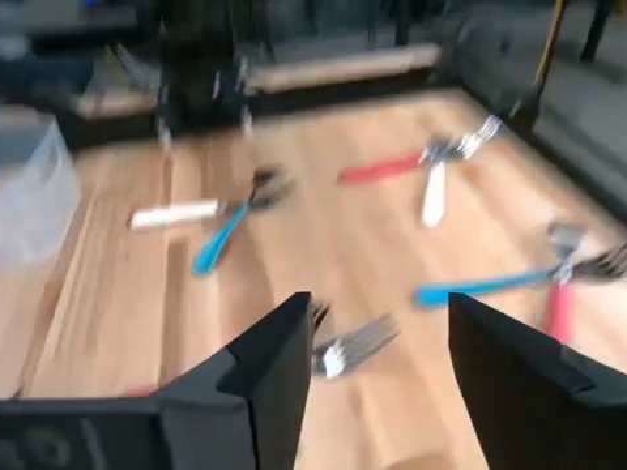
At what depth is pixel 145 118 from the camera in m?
0.593

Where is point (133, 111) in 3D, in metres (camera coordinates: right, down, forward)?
(-0.255, -0.176, 0.622)

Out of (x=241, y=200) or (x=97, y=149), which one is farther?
(x=97, y=149)

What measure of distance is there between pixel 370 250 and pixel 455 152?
0.629 ft

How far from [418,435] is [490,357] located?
20.2 centimetres

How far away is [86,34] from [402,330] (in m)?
0.874

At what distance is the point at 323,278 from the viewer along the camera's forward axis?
1.176ft

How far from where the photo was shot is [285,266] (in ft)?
1.226

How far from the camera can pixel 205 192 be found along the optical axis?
47.2cm

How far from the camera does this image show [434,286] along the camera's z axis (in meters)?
0.340

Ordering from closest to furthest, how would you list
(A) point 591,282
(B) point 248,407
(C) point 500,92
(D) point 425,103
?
(B) point 248,407, (A) point 591,282, (C) point 500,92, (D) point 425,103

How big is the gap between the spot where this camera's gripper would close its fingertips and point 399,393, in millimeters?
191

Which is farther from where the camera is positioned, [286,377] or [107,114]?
[107,114]

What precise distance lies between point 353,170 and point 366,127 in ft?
0.365

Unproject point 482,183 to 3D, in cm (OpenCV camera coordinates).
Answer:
(18.1, -5.5, 44.0)

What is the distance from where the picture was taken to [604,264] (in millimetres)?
333

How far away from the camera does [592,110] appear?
237.1 cm

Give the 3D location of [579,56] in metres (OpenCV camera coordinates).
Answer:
(1.958, -1.314, 2.953)

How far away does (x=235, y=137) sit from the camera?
56.3 cm

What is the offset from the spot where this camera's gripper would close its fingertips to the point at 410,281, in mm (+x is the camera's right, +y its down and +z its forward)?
(63, 20, 238)

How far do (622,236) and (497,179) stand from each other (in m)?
0.131

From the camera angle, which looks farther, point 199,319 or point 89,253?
point 89,253

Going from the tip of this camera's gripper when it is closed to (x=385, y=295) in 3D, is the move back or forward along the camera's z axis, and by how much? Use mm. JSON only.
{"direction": "forward", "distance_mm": 230}

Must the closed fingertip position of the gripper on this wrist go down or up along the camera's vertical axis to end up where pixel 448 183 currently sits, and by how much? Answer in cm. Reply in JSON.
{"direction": "up", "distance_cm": 7.4}

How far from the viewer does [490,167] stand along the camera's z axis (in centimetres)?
45.9

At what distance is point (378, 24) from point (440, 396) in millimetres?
3727

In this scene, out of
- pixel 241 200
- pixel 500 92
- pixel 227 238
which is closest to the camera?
pixel 227 238
